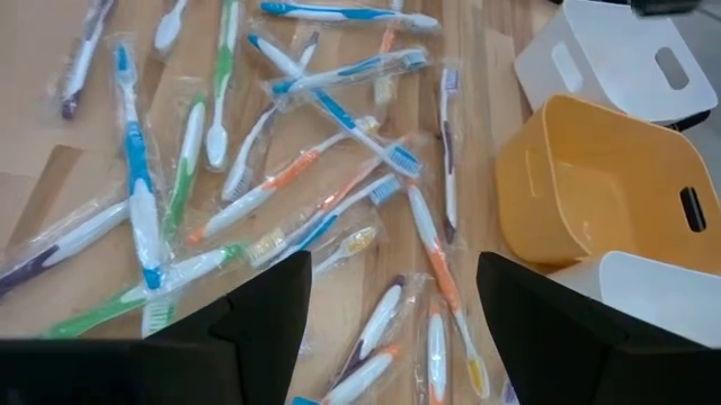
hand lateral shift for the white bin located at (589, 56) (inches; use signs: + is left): -8.3
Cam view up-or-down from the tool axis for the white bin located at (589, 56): up
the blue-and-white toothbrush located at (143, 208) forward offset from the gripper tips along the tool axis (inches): 4.4
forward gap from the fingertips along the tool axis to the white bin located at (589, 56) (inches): 11.2
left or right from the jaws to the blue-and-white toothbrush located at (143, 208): left
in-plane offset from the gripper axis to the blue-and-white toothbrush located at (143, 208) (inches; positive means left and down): [5.7, 1.0]
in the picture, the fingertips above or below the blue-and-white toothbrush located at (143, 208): below
